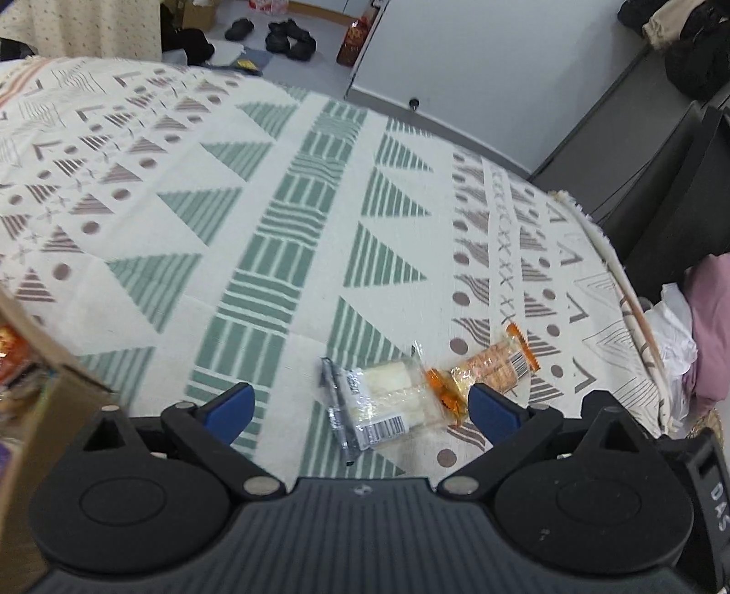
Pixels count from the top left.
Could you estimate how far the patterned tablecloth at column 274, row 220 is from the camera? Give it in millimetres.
273 mm
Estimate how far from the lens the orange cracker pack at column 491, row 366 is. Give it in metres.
0.245 m
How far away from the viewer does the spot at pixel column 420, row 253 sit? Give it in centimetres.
30.4 cm
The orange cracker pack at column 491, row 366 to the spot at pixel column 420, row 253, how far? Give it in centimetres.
12.0 cm
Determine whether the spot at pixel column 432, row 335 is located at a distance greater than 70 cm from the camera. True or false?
false
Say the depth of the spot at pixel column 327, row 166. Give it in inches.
12.7 in
